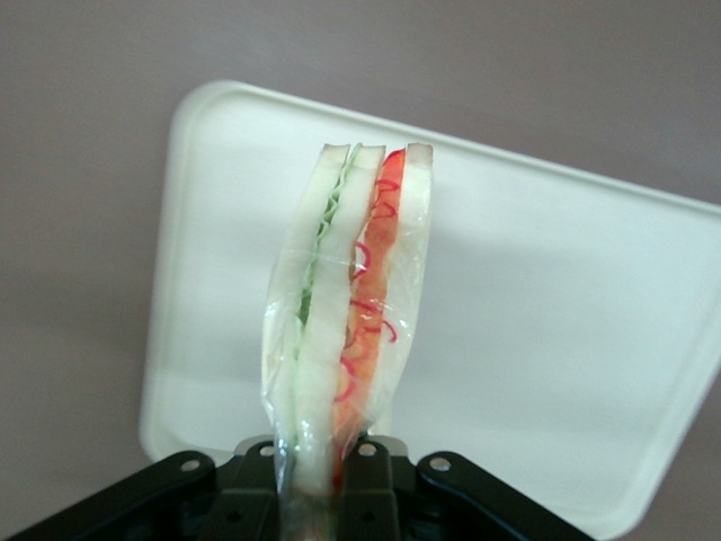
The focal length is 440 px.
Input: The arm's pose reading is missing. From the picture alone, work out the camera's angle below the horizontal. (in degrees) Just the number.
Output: 74
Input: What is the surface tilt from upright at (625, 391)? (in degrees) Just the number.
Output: 90
